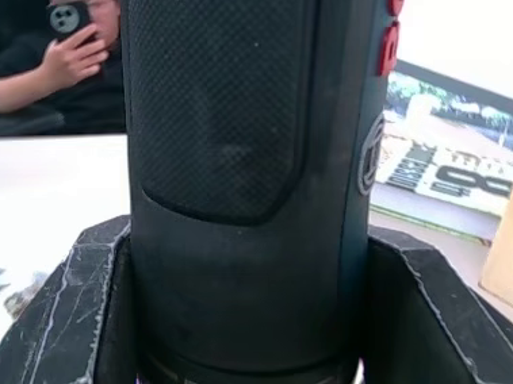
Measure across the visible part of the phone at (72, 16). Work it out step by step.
Physical span ≈ 7.7 cm
Endpoints: (49, 25), (89, 11)
Span in the image = √((89 − 49)² + (25 − 11)²) = 42 px
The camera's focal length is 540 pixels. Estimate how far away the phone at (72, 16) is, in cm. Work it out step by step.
Distance = focal length × physical span / span in the image = 540 × 7.7 / 42 = 99.0 cm
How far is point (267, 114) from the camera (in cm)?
6.0
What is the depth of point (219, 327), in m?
0.073
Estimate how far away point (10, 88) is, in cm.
93.4
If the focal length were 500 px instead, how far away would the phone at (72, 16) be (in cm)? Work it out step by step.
Distance = focal length × physical span / span in the image = 500 × 7.7 / 42 = 91.7 cm
